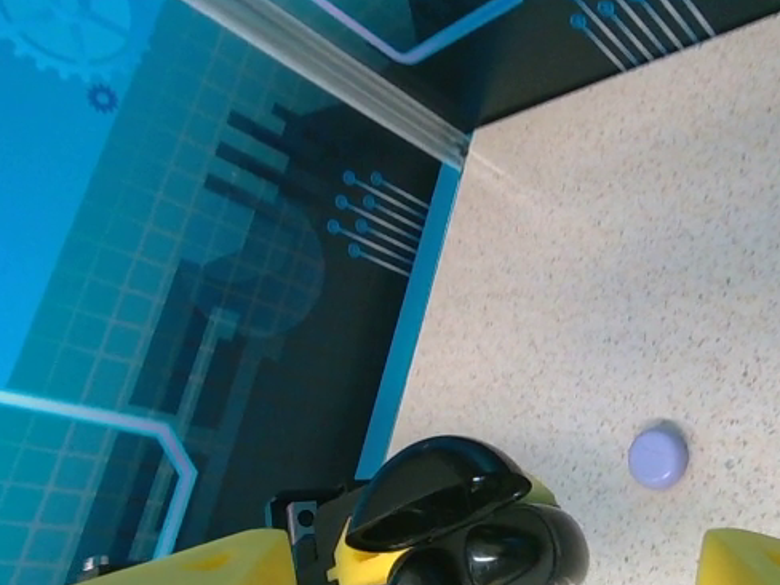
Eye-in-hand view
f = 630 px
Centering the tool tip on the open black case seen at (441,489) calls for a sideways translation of 1.1 cm to the left.
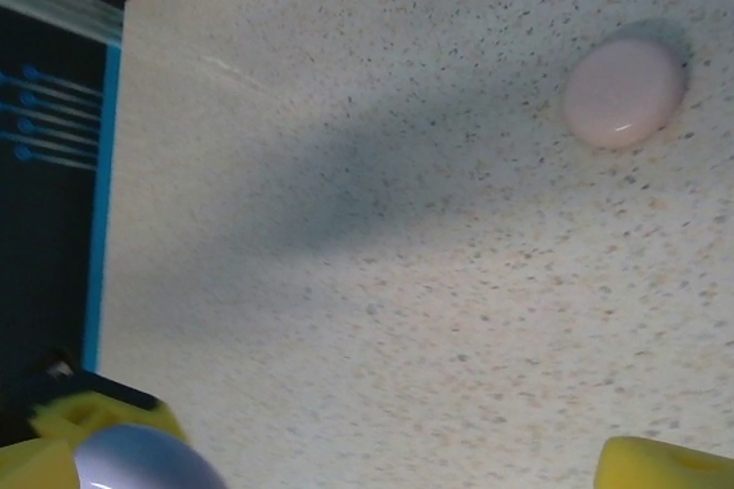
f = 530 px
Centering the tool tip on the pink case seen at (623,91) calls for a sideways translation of 12.8 cm to the right.
